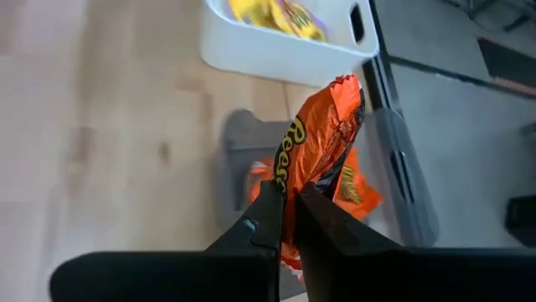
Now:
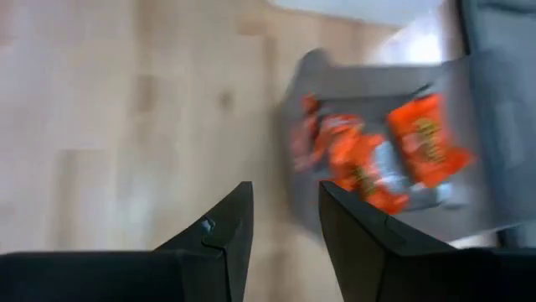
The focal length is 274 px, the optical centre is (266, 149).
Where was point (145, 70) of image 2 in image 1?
[82, 123]
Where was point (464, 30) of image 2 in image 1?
[373, 90]
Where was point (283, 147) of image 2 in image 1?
[218, 193]
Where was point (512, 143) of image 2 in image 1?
[410, 184]
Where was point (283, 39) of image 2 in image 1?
[219, 95]
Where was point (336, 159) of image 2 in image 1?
hidden
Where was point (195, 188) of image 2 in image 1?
[129, 238]
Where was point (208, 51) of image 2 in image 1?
[148, 105]
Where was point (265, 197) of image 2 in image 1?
[200, 243]
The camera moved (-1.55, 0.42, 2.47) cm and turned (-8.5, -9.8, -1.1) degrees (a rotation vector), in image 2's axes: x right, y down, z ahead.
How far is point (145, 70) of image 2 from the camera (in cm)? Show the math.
Match in image 1: (82, 123)
Lens distortion: small
Without the rotation = (82, 123) rotated by (8.5, 9.8, 1.1) degrees = (141, 82)
Shift in y = 82 - 70 = 12 px
Pixels from centre = 82 - 149 = -67 px
Depth = (focal length * move down - pixels from centre * move ahead) / shift = (274 * 0.42 - (-67) * 2.47) / 12 = (115.08 - (-165.49)) / 12 = 280.57 / 12 = 23.4 cm
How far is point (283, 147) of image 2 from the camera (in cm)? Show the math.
Match in image 1: (218, 193)
Lens distortion: small
Without the rotation = (218, 193) rotated by (8.5, 9.8, 1.1) degrees = (265, 151)
Shift in x = 265 - 283 = -18 px
Pixels from centre = 265 - 266 = -1 px
Depth = (focal length * move right - pixels from centre * move ahead) / shift = (274 * (-1.55) - (-1) * 2.47) / (-18) = (-424.7 - (-2.47)) / (-18) = -422.23 / (-18) = 23.5 cm
